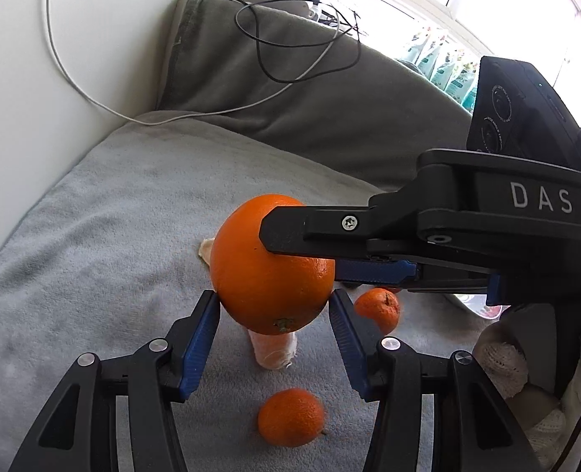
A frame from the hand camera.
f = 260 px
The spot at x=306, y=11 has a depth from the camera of 27.4 cm.
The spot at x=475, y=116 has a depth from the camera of 11.6 cm.
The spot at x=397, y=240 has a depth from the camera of 7.1 cm.
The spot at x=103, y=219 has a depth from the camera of 17.1 cm.
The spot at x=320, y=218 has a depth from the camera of 8.6 cm.
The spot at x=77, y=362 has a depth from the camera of 5.4 cm.
